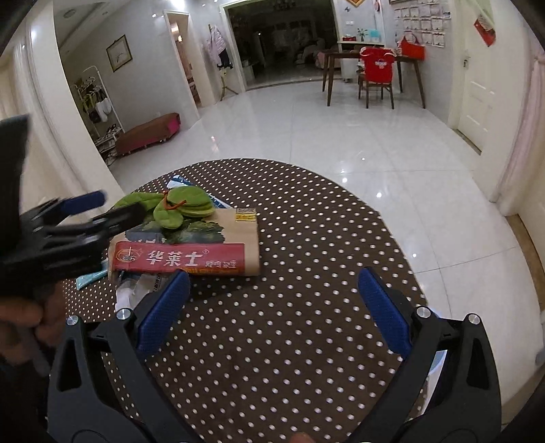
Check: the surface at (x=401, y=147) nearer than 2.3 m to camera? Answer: yes
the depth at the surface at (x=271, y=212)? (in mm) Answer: It's about 242 mm away.
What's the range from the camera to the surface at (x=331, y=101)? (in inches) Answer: The surface at (x=331, y=101) sits about 99.2 in away.
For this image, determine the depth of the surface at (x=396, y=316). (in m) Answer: It's about 0.069 m away.
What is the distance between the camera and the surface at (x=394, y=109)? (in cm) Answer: Estimated at 211.5 cm.
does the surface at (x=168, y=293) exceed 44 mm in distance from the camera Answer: yes
